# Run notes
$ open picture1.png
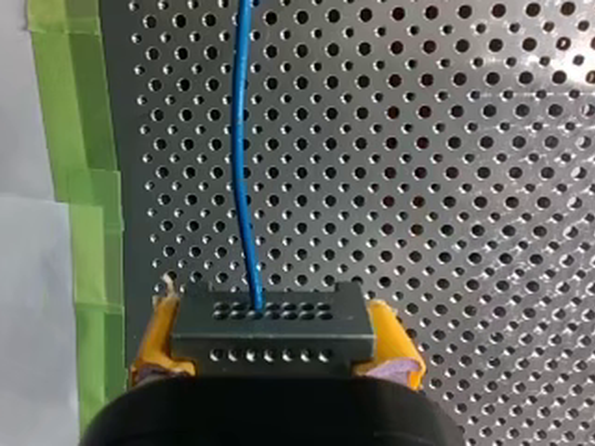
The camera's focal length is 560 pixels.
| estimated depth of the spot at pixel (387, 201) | 40 centimeters. |
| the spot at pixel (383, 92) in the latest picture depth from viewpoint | 37 centimeters. |
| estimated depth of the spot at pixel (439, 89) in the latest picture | 37 centimeters. |
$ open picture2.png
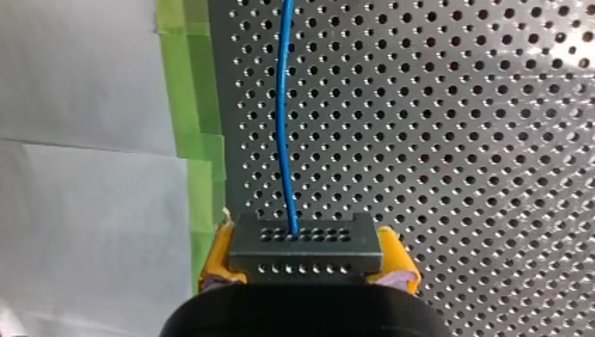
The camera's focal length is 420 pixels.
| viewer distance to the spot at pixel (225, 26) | 38 centimeters. |
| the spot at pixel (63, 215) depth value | 50 centimeters. |
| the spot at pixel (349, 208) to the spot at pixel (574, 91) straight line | 21 centimeters. |
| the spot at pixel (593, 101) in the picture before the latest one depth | 37 centimeters. |
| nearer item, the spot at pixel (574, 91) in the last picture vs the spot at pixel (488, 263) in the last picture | The spot at pixel (574, 91) in the last picture. |
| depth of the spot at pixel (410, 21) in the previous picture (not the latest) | 36 centimeters. |
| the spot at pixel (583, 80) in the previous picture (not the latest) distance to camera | 36 centimeters. |
